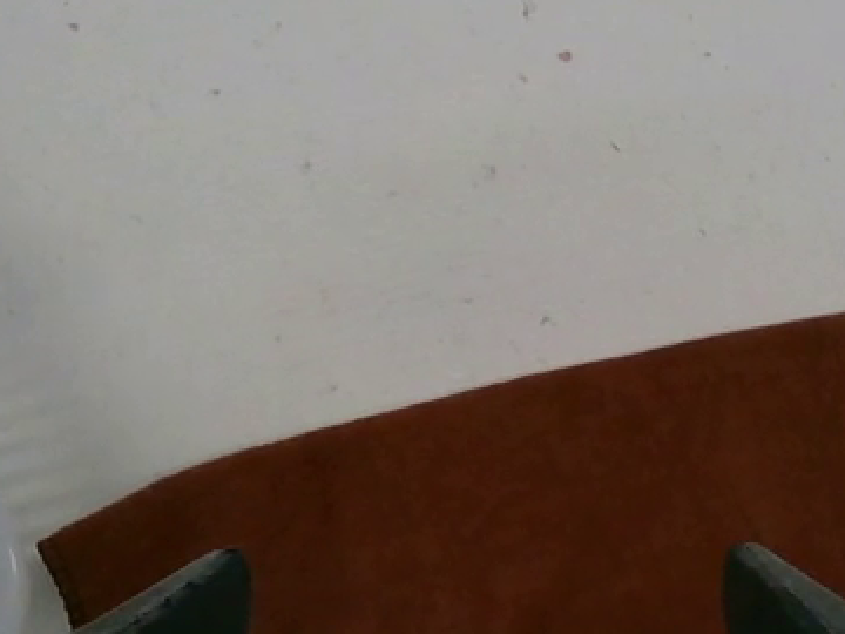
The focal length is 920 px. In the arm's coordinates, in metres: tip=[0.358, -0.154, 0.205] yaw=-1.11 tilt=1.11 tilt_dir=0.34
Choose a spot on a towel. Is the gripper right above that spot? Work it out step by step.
Towel: pixel (759, 456)
Going straight down, the gripper lands at: (381, 605)
Gap right in the image: about 0.151 m
Gap up in the image: about 0.061 m
Image right, in the arm's axes = (cos(yaw), sin(yaw)) = (cos(-1.11), sin(-1.11)) = (0.445, -0.896)
Image up, in the arm's axes = (-sin(yaw), cos(yaw)) = (0.896, 0.445)
Move = gap right * image right + gap up * image up = 0.151 * (0.445, -0.896) + 0.061 * (0.896, 0.445) = (0.122, -0.108) m
Goal = tip + move = (0.358, -0.154) + (0.122, -0.108) = (0.480, -0.262) m
Length of the move = sqrt(0.122^2 + (-0.108)^2) = 0.163 m
Lined up (within 0.02 m)? 0.163 >= 0.02, so no
